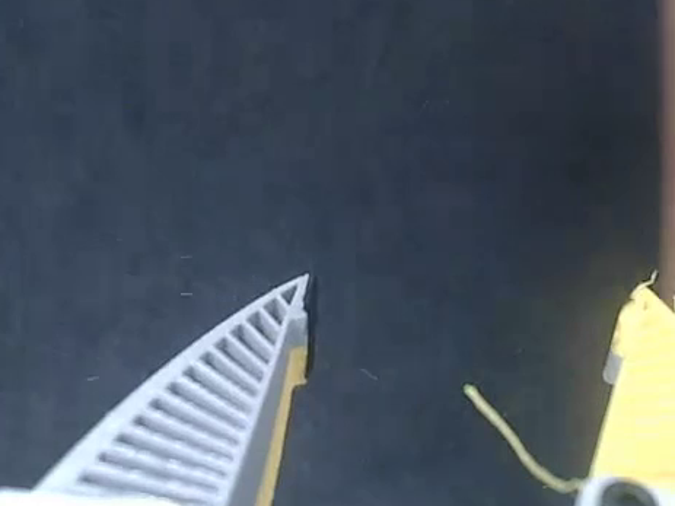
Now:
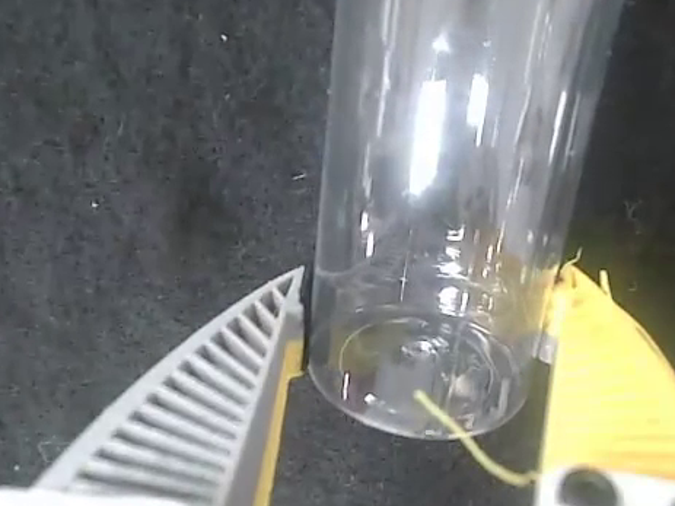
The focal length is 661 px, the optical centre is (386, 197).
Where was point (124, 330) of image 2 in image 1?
hidden
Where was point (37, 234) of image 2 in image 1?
[58, 394]
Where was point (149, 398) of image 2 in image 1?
on the gripper
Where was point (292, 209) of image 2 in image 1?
hidden
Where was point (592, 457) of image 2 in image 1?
on the gripper
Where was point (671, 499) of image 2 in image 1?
on the gripper
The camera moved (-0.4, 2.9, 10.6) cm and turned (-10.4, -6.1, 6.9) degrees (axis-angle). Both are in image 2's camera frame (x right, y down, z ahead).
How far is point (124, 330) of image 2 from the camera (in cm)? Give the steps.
Same point in image 1: hidden, so can't triangulate
Depth ≈ 15.7 cm
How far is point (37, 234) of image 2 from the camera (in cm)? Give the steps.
Same point in image 1: (58, 394)
Lens distortion: small
Corrected for the turn = (58, 394) rotated by (10.4, 6.1, -6.9) degrees = (169, 294)
Disparity in x = 169 - 37 = 132 px
Pixels from centre = 169 - 386 = -217 px
Depth = (focal length × move right - pixels from centre × move ahead) / disparity = (661 × (-0.4) - (-217) × 10.6) / 132 = (-264.4 - (-2300.2)) / 132 = 2035.8 / 132 = 15.4 cm
